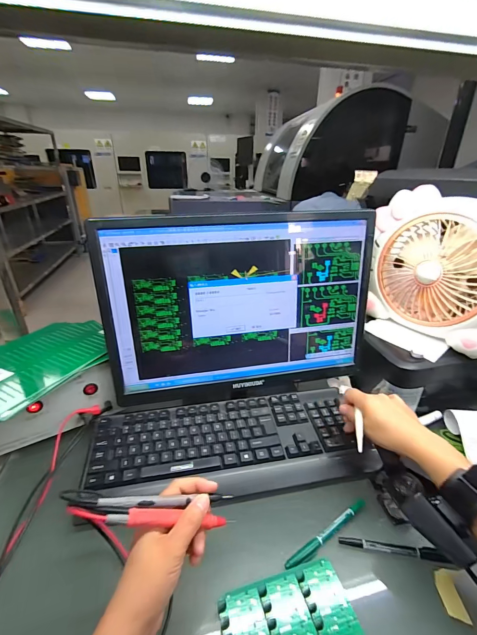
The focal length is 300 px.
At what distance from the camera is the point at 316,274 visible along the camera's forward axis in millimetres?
498

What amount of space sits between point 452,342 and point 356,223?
0.915ft

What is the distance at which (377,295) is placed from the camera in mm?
625

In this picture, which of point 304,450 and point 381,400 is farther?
point 304,450

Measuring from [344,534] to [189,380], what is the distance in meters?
0.31

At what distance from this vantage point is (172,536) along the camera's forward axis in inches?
11.21

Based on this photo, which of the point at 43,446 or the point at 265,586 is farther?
the point at 43,446

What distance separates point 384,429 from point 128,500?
31.5cm

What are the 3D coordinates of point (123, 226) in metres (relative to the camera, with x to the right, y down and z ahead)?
(-0.161, -0.127, 0.417)

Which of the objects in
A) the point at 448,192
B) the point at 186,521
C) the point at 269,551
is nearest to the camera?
the point at 186,521

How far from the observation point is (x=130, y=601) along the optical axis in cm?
24.9

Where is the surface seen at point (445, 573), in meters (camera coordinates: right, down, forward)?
(0.235, 0.292, 0.339)

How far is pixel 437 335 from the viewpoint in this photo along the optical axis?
55.4 cm

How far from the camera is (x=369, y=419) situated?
1.341 feet

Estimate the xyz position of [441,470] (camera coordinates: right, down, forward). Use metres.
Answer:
(0.224, 0.170, 0.330)

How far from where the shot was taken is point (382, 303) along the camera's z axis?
0.62m

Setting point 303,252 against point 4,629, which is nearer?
point 4,629

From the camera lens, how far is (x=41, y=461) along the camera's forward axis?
507 mm

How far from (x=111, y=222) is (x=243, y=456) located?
38.8cm

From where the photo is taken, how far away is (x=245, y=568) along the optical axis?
361 millimetres

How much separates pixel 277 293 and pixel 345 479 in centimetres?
30.1

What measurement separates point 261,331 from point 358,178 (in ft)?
7.46

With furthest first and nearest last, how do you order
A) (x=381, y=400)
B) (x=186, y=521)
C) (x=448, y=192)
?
(x=448, y=192) > (x=381, y=400) > (x=186, y=521)
